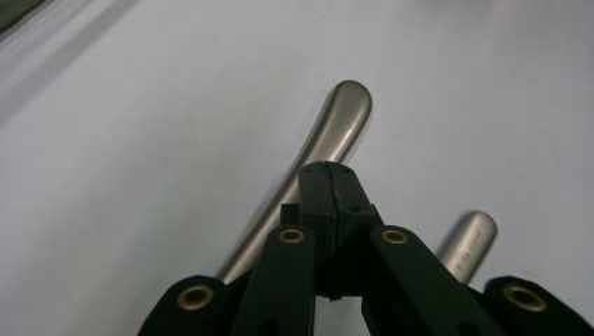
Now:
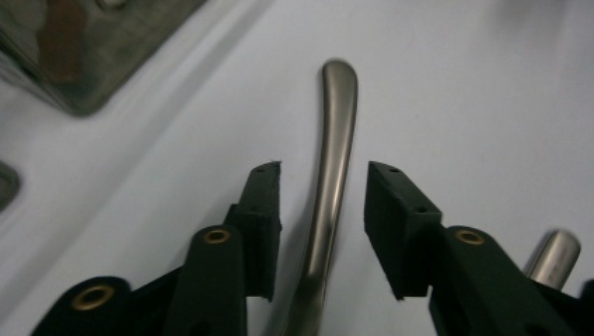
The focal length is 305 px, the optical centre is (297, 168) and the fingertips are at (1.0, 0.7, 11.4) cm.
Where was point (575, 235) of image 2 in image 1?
[493, 217]
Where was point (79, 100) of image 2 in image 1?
out of view
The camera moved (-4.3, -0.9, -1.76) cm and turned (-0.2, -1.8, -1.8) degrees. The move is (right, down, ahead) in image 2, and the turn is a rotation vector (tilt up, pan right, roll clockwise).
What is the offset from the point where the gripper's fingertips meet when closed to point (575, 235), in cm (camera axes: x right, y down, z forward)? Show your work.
Match in image 1: (493, 217)
Lens distortion: small
Corrected for the turn = (493, 217) rotated by (0.2, 1.8, 1.8) degrees = (505, 223)
Shift in x = 505 - 575 = -70 px
Pixels from centre = 505 - 297 = 208 px
Depth = (focal length * move right - pixels from centre * move ahead) / shift = (305 * (-4.3) - 208 * (-1.76)) / (-70) = (-1311.5 - (-366.08)) / (-70) = -945.42 / (-70) = 13.5 cm
Right of the camera = (x - centre x) * depth / focal length = (575 - 297) * 13.5 / 305 = 12.3 cm
Down from the camera = (y - centre y) * depth / focal length = (235 - 168) * 13.5 / 305 = 3.0 cm
Offset = (right, down, depth) - fingertips = (12.3, 3.0, 13.5) - (1.0, 0.7, 11.4) = (11.3, 2.3, 2.1) cm
If I closed now, would that point be between the fingertips? no
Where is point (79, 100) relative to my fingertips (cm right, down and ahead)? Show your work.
Match in image 1: out of view, so can't triangulate
Estimated depth ~ 12.8 cm
Right of the camera ~ -9.3 cm
Down from the camera ~ -2.9 cm
Offset = (right, down, depth) - fingertips = (-9.3, -2.9, 12.8) - (1.0, 0.7, 11.4) = (-10.3, -3.6, 1.4) cm
If I closed now, would that point be between the fingertips? no
